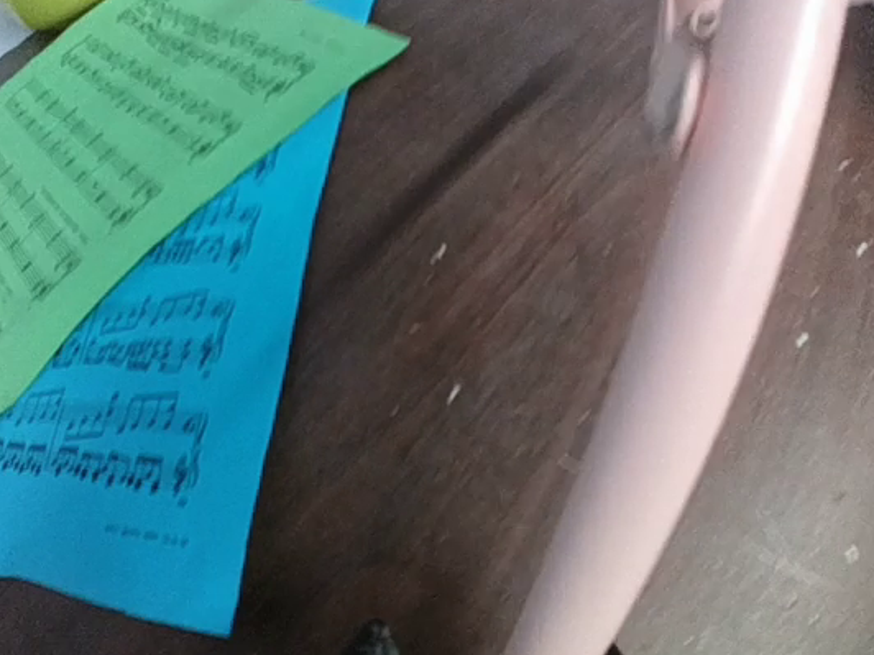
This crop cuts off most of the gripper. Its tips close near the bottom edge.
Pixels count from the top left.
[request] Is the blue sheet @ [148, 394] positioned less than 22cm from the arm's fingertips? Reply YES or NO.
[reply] YES
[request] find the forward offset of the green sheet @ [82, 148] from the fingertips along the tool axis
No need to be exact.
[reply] 16cm
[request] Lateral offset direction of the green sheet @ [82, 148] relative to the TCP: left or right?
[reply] left
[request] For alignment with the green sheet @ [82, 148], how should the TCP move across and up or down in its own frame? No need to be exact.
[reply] 19cm to the left and 9cm up
